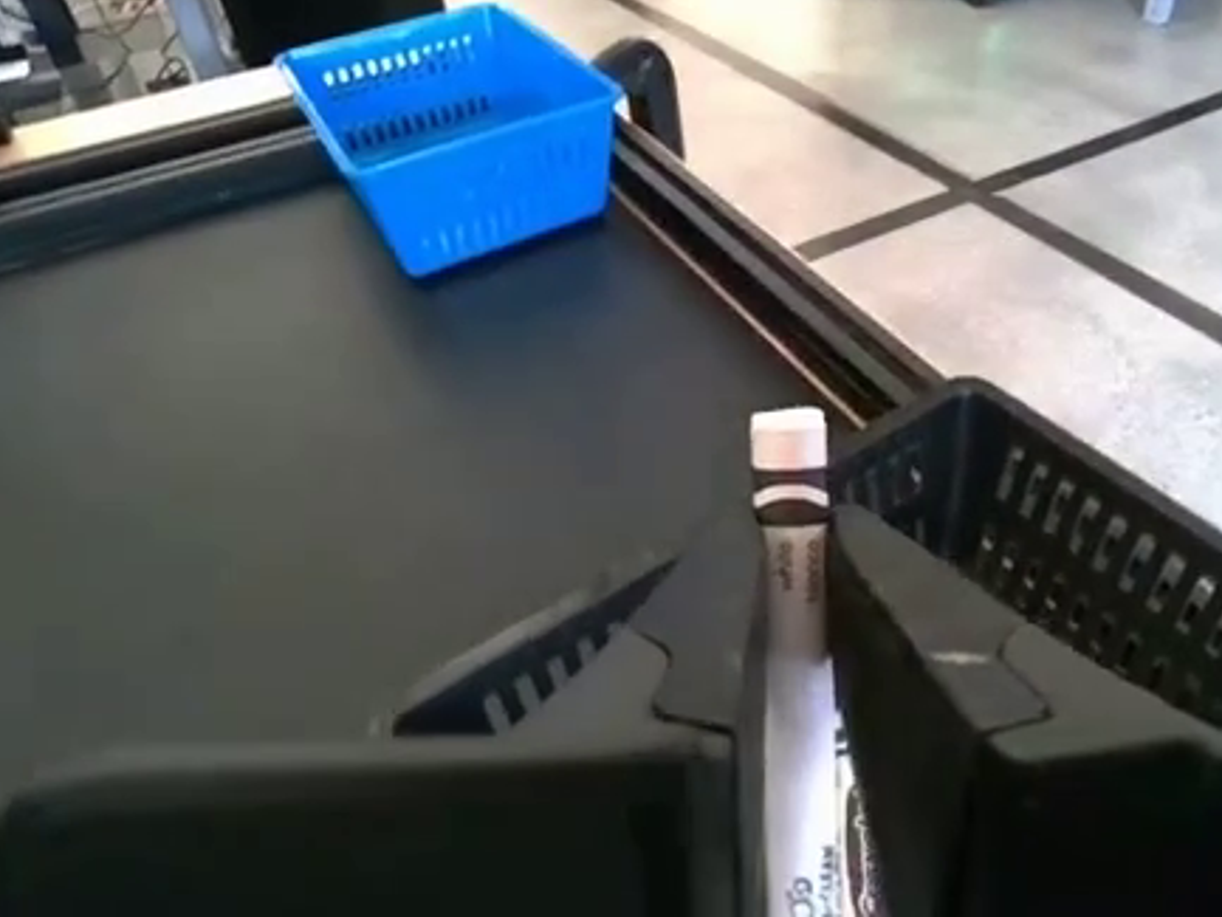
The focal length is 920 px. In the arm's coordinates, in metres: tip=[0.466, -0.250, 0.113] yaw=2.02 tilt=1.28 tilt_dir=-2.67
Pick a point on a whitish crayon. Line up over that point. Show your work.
Whitish crayon: at (791, 512)
Where the gripper would land: (798, 567)
Error right in the image: about -0.001 m
Error up in the image: about -0.002 m
Image right, in the arm's axes = (cos(yaw), sin(yaw)) = (cos(2.02), sin(2.02)) = (-0.434, 0.901)
Image up, in the arm's axes = (-sin(yaw), cos(yaw)) = (-0.901, -0.434)
Move = error right * image right + error up * image up = -0.001 * (-0.434, 0.901) + (-0.002) * (-0.901, -0.434) = (0.002, 0.000) m
Goal = tip + move = (0.466, -0.250) + (0.002, 0.000) = (0.468, -0.250) m
Length of the move = sqrt(0.002^2 + 0.000^2) = 0.002 m
Lined up before the move (within 0.02 m)? 0.002 < 0.02, so yes
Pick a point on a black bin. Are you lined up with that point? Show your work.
Black bin: at (1135, 579)
Where the gripper would land: (798, 567)
Error right in the image: about 0.076 m
Error up in the image: about 0.060 m
Image right, in the arm's axes = (cos(yaw), sin(yaw)) = (cos(2.02), sin(2.02)) = (-0.434, 0.901)
Image up, in the arm's axes = (-sin(yaw), cos(yaw)) = (-0.901, -0.434)
Move = error right * image right + error up * image up = 0.076 * (-0.434, 0.901) + 0.060 * (-0.901, -0.434) = (-0.087, 0.042) m
Goal = tip + move = (0.466, -0.250) + (-0.087, 0.042) = (0.379, -0.208) m
Length of the move = sqrt((-0.087)^2 + 0.042^2) = 0.097 m
Lined up (within 0.02 m)? 0.097 >= 0.02, so no
